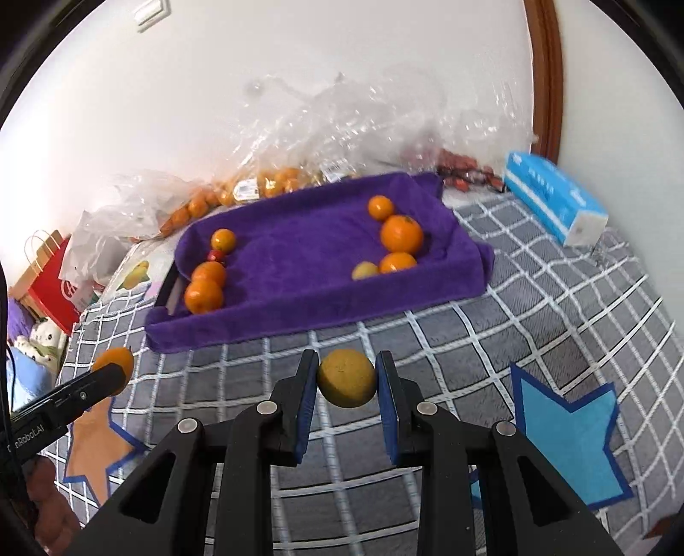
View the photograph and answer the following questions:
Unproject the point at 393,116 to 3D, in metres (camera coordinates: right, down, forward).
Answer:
(0.068, -0.259, 0.325)

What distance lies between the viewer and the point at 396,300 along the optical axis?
21.9 cm

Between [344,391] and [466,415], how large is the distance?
0.104 meters

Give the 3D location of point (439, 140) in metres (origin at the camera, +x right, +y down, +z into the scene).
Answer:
(0.142, -0.232, 0.340)

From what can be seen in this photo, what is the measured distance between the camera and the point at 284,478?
13.8 centimetres

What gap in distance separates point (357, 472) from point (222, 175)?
521 millimetres

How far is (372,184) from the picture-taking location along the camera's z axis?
0.351 meters

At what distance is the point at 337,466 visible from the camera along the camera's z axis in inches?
5.59

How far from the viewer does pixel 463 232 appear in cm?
23.4

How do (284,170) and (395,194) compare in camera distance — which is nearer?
(395,194)

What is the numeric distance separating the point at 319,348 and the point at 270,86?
15.46 inches

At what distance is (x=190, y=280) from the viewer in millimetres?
278

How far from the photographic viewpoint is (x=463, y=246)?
0.732ft

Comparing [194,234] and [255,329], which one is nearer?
[255,329]

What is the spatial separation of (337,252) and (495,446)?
25.2cm

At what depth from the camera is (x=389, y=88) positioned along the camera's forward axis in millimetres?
391

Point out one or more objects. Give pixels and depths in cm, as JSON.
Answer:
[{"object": "checked blanket", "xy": [534, 308], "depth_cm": 19.3}, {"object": "yellowish fruit", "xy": [347, 378], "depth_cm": 10.5}]

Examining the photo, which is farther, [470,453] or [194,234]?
[194,234]
